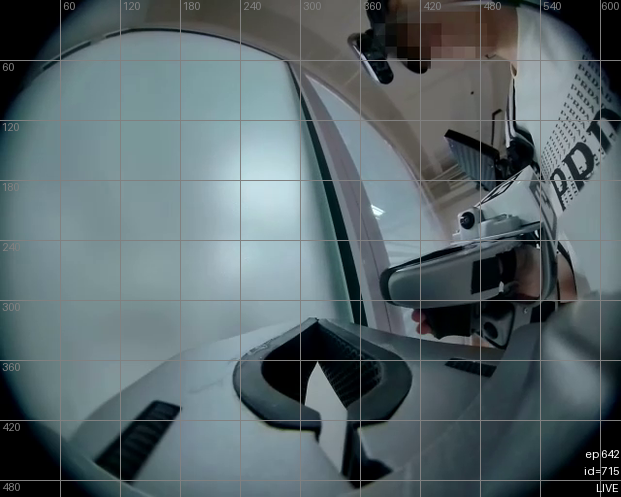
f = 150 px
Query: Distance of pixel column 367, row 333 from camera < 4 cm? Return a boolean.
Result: false
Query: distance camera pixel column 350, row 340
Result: Roughly 6.9 cm.
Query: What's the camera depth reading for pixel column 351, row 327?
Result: I'd estimate 8.5 cm.
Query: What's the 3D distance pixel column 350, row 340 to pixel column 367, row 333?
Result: approx 1.3 cm
